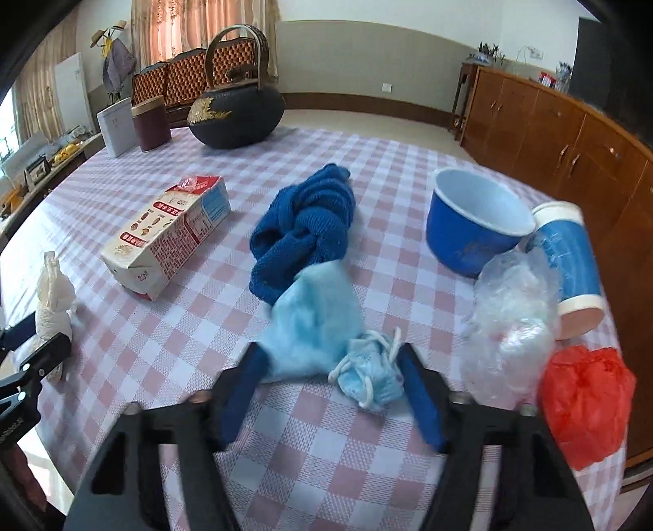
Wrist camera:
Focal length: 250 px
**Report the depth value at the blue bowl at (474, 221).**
0.126 m

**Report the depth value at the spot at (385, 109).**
1.947 m

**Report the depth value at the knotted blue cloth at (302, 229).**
0.142 m

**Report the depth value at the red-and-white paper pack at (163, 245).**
0.140 m

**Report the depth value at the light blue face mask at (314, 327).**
0.106 m

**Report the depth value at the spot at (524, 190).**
0.273 m

